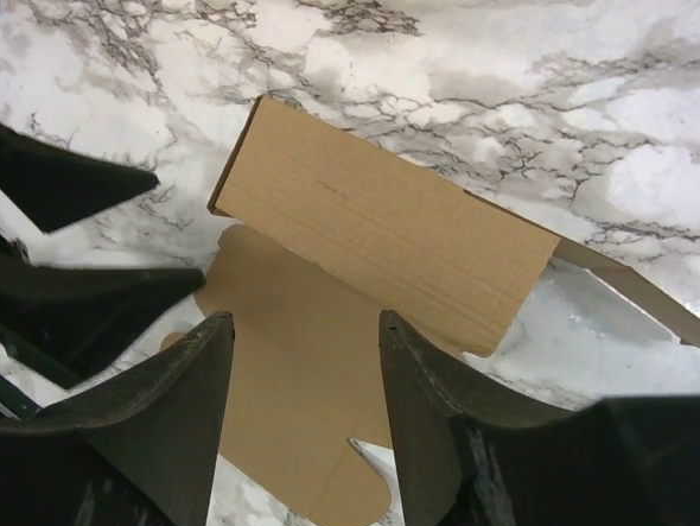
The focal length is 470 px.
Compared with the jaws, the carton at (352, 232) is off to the right.
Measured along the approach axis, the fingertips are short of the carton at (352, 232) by 0.057 m.
